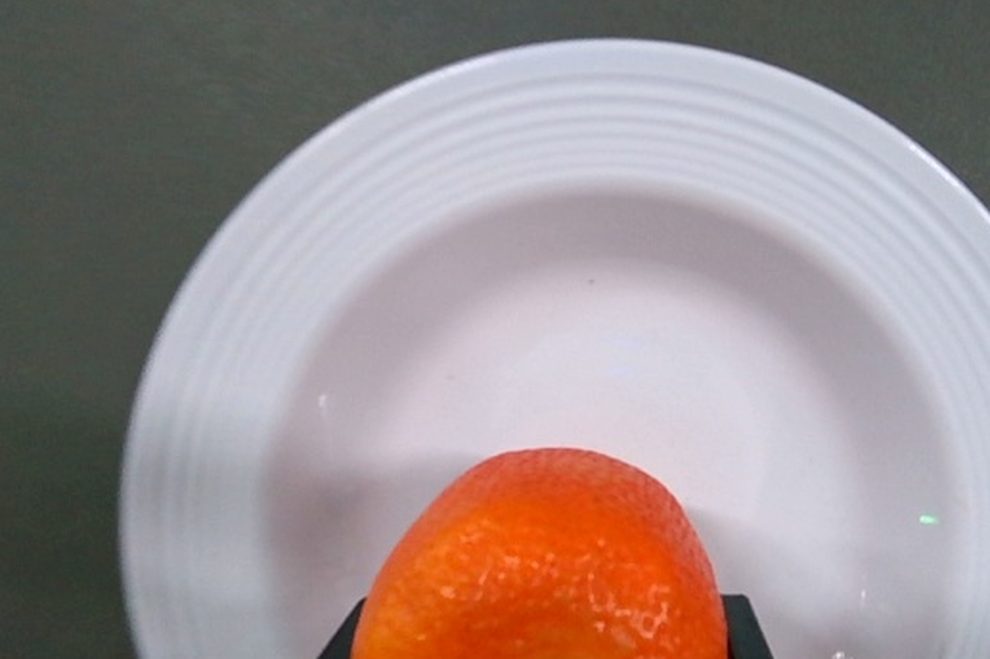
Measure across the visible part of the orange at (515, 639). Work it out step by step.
Physical size ≈ 6.4 cm
Edge pixels: (353, 639), (726, 639)
Apparent size = 726 − 353 = 373 px
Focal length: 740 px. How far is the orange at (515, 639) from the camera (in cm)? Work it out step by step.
Distance = focal length × physical size / apparent size = 740 × 6.4 / 373 = 12.7 cm
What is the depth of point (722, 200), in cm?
16.8
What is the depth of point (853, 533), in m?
0.182
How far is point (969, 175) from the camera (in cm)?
18.9
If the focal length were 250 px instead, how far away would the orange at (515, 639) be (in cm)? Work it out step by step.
Distance = focal length × physical size / apparent size = 250 × 6.4 / 373 = 4.3 cm
